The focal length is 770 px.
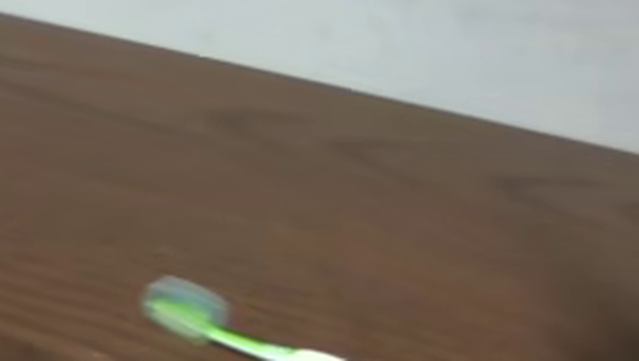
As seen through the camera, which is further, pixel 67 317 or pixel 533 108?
pixel 533 108

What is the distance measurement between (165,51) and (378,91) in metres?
0.17

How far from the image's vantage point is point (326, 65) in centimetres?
62.5

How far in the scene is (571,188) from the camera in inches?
22.83

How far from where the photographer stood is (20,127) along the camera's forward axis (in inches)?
18.07

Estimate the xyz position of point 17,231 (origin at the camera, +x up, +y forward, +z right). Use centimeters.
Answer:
(-2.6, 37.5, -15.3)

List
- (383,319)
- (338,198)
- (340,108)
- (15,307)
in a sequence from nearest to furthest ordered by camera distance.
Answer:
(15,307) → (383,319) → (338,198) → (340,108)

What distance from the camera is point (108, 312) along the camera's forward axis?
0.34 m

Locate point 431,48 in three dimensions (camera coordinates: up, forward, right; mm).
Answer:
(102, 618, 84)

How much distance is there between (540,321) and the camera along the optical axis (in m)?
0.43

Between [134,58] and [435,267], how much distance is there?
0.936ft

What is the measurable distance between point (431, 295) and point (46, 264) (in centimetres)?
20.2

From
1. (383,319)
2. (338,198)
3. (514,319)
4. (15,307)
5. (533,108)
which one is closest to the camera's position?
(15,307)

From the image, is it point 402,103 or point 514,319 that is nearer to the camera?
point 514,319

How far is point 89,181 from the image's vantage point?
431 mm

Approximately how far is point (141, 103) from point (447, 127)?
0.783 ft

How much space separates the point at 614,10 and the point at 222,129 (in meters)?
0.31

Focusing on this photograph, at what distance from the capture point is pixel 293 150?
52.4cm

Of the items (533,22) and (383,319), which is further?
(533,22)

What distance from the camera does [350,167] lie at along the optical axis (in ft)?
1.72

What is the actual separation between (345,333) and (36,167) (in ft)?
0.65

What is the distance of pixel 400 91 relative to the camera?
63.7 centimetres

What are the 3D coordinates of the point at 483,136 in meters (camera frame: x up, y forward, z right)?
(0.034, 0.620, 0.123)
